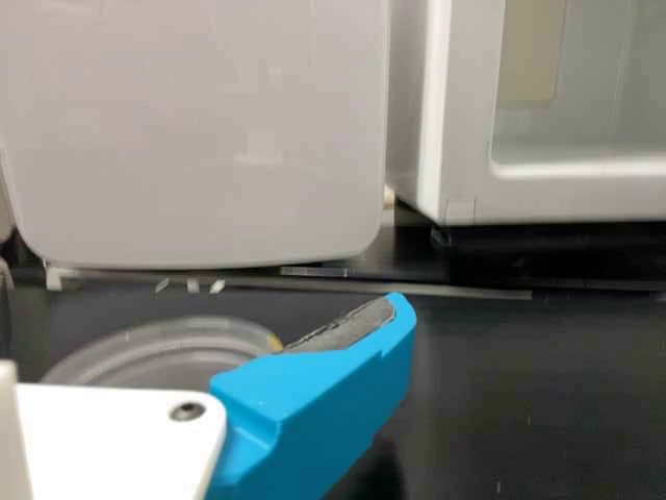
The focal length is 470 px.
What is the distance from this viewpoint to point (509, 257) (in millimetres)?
331

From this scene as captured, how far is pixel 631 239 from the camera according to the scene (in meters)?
0.33

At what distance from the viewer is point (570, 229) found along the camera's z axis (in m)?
0.33

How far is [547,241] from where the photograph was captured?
1.076ft

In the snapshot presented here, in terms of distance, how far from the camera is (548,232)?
1.078ft
